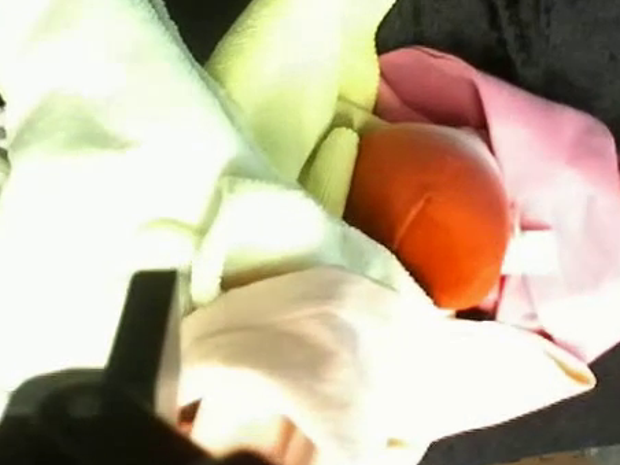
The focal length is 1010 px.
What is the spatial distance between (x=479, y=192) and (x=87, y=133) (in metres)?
0.16

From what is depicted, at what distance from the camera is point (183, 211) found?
0.35 metres

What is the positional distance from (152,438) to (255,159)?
25.5 cm

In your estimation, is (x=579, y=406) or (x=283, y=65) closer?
(x=283, y=65)

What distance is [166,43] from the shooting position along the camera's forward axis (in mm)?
353

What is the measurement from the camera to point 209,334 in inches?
13.24

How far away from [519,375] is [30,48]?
0.29 meters

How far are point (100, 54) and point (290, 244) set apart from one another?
95 mm

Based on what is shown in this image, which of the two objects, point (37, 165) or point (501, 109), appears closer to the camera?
point (37, 165)

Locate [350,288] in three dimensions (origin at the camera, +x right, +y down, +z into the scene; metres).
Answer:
(0.013, 0.019, 0.347)

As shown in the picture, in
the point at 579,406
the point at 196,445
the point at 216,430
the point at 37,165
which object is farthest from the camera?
the point at 579,406

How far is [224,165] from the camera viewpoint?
35.2cm

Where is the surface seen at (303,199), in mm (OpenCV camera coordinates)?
(-2, -12, 355)

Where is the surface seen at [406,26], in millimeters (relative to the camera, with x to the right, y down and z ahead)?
(42, -91, 442)

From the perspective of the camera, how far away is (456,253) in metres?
0.40

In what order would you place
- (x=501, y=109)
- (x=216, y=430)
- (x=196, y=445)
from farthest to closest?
(x=501, y=109), (x=216, y=430), (x=196, y=445)

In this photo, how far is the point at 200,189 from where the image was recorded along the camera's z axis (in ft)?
1.15

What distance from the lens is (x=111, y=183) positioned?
0.35 meters

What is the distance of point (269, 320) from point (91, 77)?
107 mm

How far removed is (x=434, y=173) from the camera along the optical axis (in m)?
0.40

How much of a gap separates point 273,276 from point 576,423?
378 mm

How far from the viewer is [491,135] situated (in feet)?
1.42
